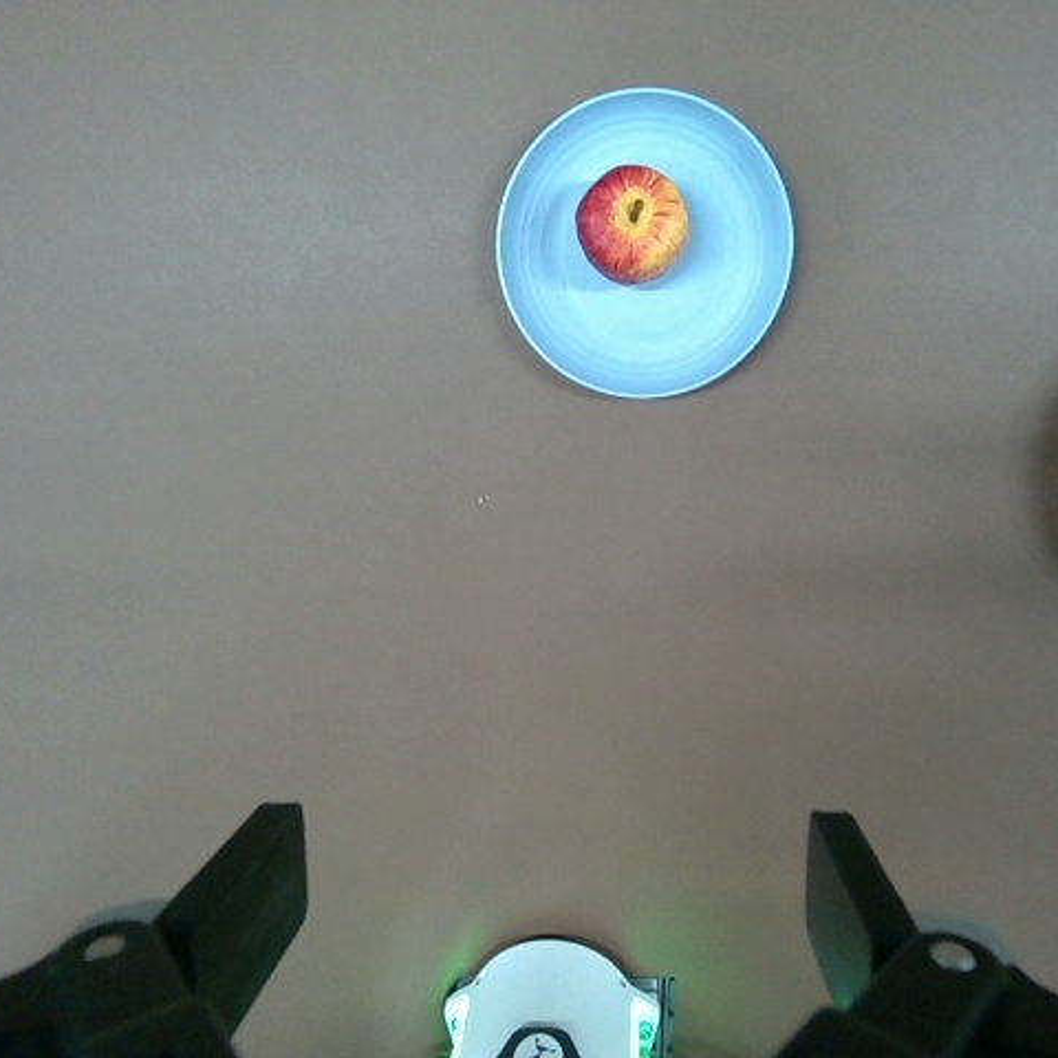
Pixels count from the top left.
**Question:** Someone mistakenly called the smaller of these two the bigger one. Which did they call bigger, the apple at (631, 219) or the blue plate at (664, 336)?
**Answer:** the apple

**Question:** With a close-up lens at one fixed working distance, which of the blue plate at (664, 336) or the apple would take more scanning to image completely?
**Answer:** the blue plate

